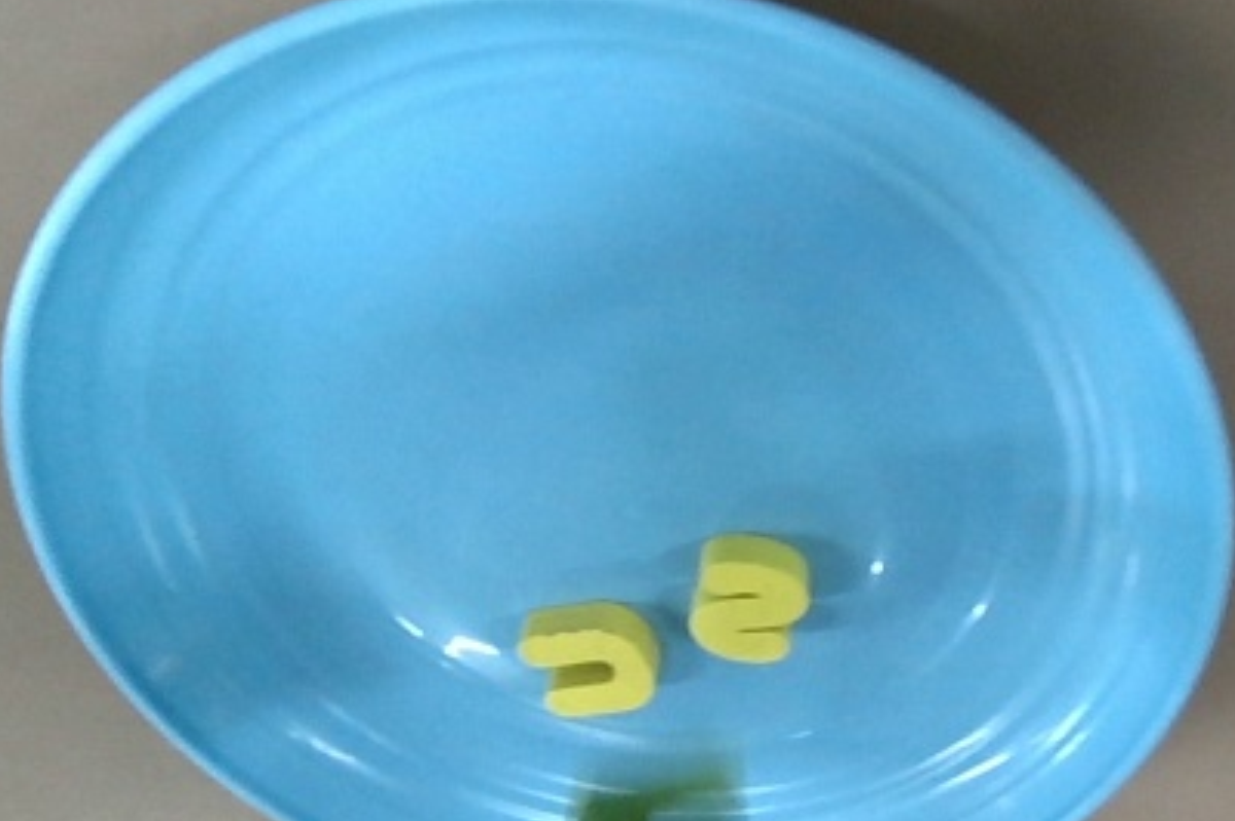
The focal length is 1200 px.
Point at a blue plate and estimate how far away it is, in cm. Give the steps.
Location: (109, 260)
Opposite edges: (10, 305), (1225, 602)
Span in pixels = √((1225 - 10)² + (602 - 305)²) = 1251 px
Actual span ≈ 18.6 cm
Depth = focal length · actual span / span in pixels = 1200 · 18.6 / 1251 = 17.8 cm
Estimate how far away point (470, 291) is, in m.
0.18
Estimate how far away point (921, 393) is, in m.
0.19
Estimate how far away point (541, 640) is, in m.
0.22
